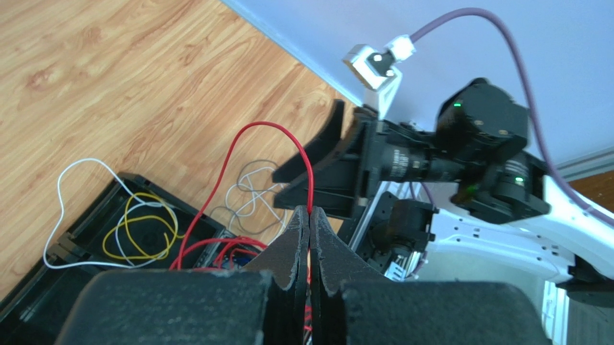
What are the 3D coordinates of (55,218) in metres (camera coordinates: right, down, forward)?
(-0.364, 0.062, 0.438)

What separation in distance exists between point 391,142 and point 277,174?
0.135m

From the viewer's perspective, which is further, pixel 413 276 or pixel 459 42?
pixel 413 276

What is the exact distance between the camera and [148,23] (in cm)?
58.4

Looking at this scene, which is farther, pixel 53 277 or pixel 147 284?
pixel 53 277

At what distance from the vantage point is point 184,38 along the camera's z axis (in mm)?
603

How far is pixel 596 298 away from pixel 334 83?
0.612 meters

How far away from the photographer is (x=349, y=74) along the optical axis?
741mm

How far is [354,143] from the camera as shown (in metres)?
0.280

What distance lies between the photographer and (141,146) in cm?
51.2

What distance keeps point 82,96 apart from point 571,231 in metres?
0.699

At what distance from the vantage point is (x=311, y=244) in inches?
3.83

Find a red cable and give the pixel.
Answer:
(310, 179)

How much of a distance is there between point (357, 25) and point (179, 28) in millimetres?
356

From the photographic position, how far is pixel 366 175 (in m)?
0.297

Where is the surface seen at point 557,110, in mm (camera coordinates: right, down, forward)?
(463, -121, 579)

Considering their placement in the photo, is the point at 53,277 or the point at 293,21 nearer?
the point at 53,277

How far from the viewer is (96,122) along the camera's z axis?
497 millimetres
